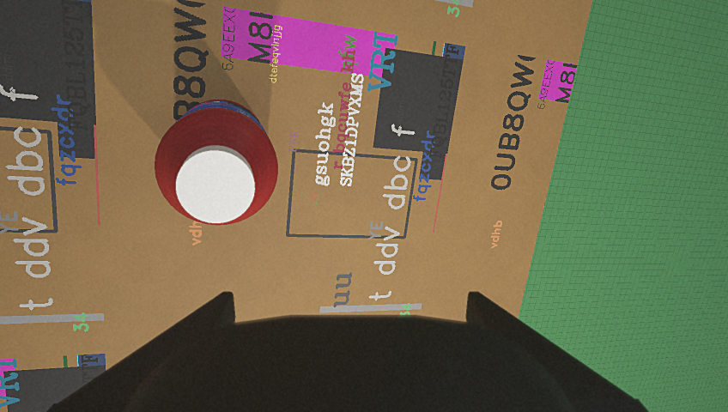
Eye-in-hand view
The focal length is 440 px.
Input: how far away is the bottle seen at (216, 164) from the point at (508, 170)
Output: 24.4 centimeters
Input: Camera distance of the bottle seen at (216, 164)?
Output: 17.4 centimeters
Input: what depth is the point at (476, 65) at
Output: 31.4 centimeters
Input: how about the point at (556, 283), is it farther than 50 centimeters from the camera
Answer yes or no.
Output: Yes
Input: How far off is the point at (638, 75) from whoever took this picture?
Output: 108.8 centimeters
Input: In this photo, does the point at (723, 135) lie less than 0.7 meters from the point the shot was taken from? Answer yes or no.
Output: No
